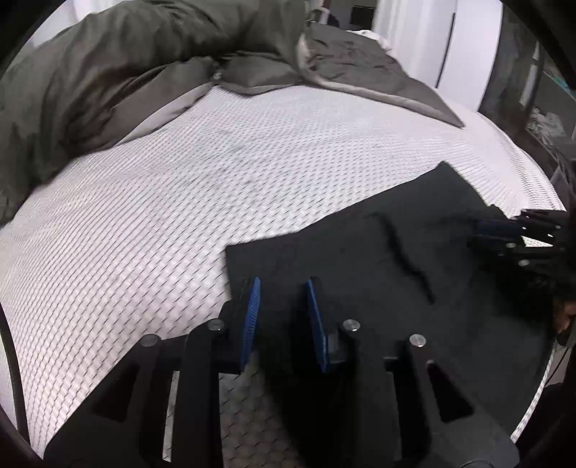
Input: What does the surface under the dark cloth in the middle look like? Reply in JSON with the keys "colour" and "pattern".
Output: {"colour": "white", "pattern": "small grey marks"}
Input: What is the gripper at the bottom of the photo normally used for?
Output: It is used for grasping and moving objects.
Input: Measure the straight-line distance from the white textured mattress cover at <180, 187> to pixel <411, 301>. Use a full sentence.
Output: From the white textured mattress cover at <180, 187> to pixel <411, 301> it is 0.265 meters.
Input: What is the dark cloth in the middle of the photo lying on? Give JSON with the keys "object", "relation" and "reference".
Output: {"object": "dark cloth", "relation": "on", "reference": "white patterned surface"}
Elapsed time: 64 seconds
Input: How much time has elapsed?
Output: The elapsed time is 64 seconds.
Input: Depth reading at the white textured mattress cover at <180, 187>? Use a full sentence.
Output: In this image, the depth of the white textured mattress cover at <180, 187> is roughly 0.246 meters.
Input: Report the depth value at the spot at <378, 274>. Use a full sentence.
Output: From the viewpoint of this photo, the spot at <378, 274> is 0.158 meters away.
